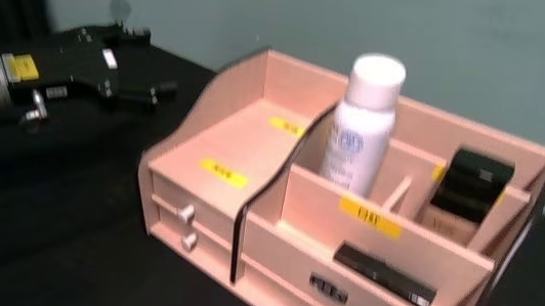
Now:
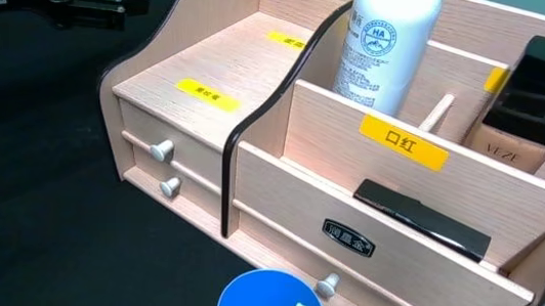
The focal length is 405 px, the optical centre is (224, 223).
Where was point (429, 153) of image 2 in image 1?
[389, 227]
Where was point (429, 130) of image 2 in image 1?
[392, 207]
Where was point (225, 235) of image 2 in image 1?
[233, 282]
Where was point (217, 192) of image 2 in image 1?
[228, 249]
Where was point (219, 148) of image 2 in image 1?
[232, 217]
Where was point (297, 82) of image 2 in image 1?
[292, 169]
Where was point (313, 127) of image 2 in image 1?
[304, 201]
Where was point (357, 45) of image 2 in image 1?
[336, 145]
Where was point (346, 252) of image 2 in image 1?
[327, 300]
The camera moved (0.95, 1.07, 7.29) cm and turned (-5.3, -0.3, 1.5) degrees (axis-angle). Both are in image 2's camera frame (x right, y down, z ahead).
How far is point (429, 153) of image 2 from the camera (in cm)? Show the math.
Same point in image 1: (389, 227)
Lens distortion: small
Without the rotation = (389, 227) rotated by (5.3, 0.3, -1.5) degrees = (392, 185)
Shift in x = 392 - 429 = -37 px
Pixels from centre = 392 - 224 = 168 px
Depth = (focal length * move right - pixels from centre * move ahead) / shift = (405 * 0.95 - 168 * 7.29) / (-37) = (384.75 - 1224.72) / (-37) = -839.97 / (-37) = 22.7 cm
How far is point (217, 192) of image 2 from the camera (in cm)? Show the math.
Same point in image 1: (228, 249)
Lens distortion: small
Without the rotation = (228, 249) rotated by (5.3, 0.3, -1.5) degrees = (230, 211)
Shift in y = 211 - 192 = 19 px
Pixels from centre = 211 - 223 = -12 px
Depth = (focal length * move down - pixels from centre * move ahead) / shift = (405 * 1.07 - (-12) * 7.29) / 19 = (433.35 - (-87.48)) / 19 = 520.83 / 19 = 27.4 cm
